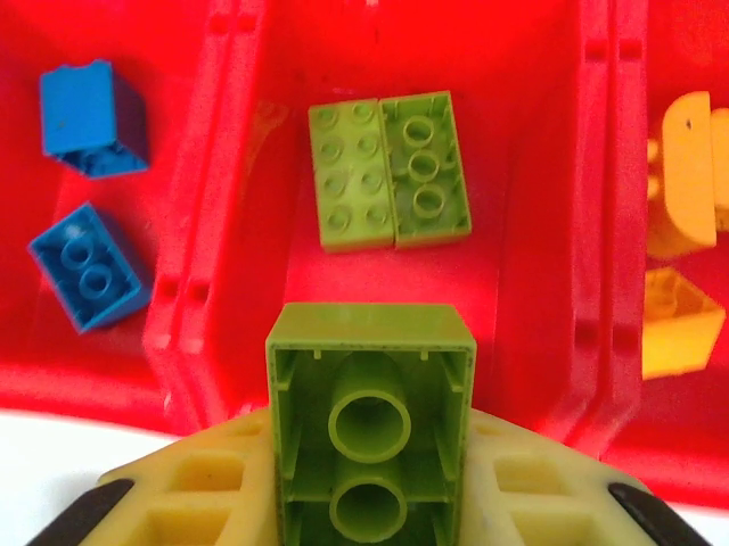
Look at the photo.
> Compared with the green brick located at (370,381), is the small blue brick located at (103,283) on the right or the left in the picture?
Left.
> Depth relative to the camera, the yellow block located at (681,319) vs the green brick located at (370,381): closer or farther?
Farther.
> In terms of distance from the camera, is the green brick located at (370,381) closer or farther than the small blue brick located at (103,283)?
Closer.
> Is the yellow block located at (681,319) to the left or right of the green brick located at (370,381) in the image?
Right.
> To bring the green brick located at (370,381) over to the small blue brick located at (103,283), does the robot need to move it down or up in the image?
Up.
